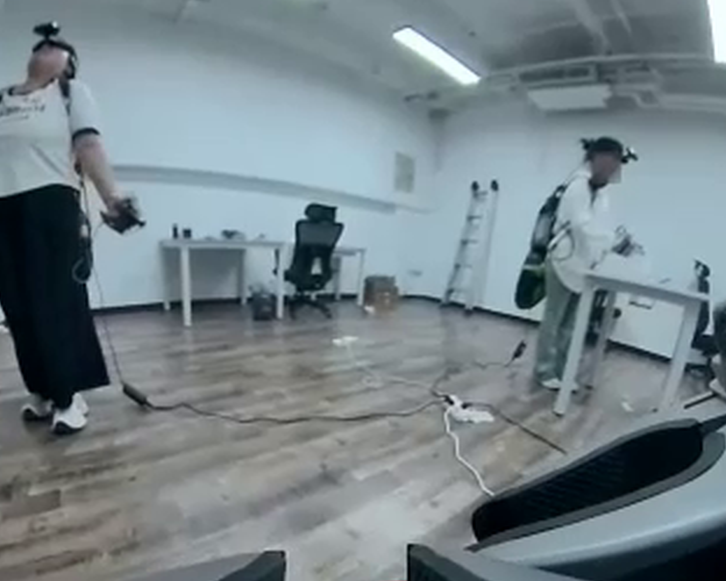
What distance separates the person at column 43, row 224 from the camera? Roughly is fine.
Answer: 1.0 metres.
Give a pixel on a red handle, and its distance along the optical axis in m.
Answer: This photo doesn't show any red handle.
